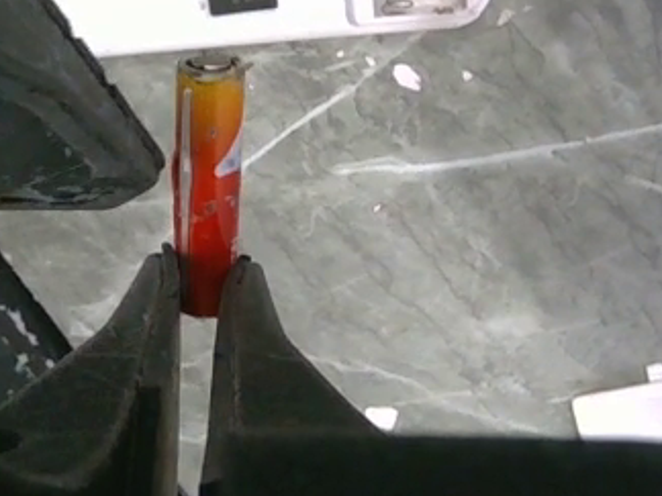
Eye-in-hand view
pixel (x=548, y=145) camera range: 9.4 inches
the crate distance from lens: crate not visible
pixel (x=442, y=284) distance from viewpoint: 10.2 inches
reddish-orange battery in view: yes
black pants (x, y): not in the image
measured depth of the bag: not in frame
